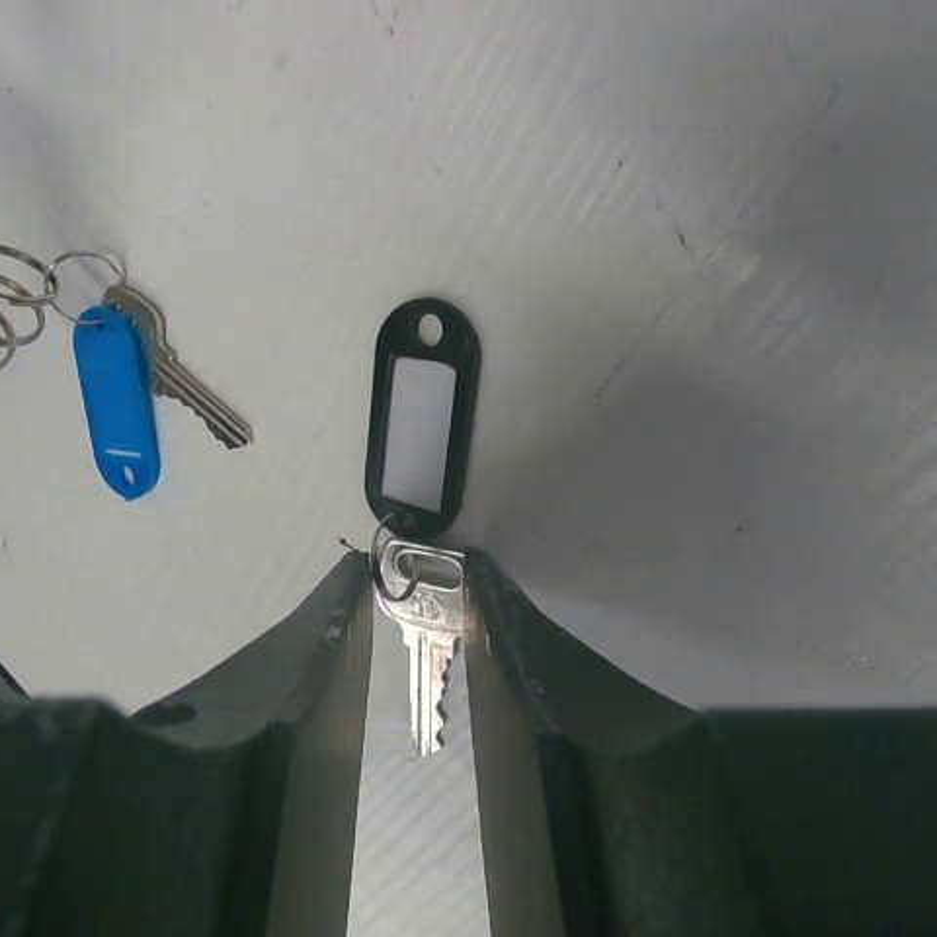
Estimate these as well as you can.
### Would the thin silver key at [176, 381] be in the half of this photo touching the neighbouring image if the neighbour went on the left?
yes

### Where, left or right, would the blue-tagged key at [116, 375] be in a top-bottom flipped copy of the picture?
left

